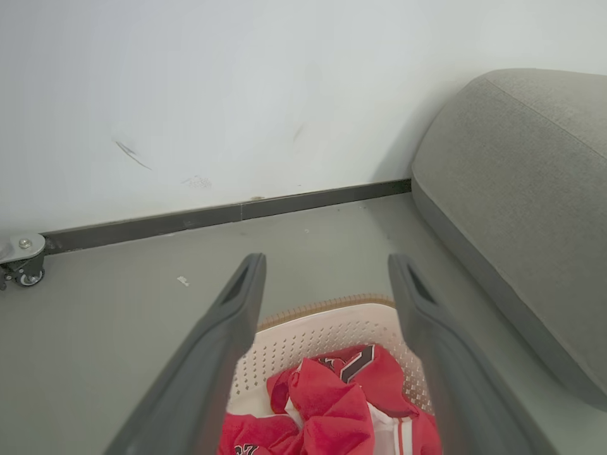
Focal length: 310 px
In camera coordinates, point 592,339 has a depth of 14.8 inches.
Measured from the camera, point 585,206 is 14.2 inches away.
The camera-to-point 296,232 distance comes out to 25.4 inches.
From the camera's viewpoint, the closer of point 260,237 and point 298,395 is point 298,395.
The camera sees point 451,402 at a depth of 2.4 inches.
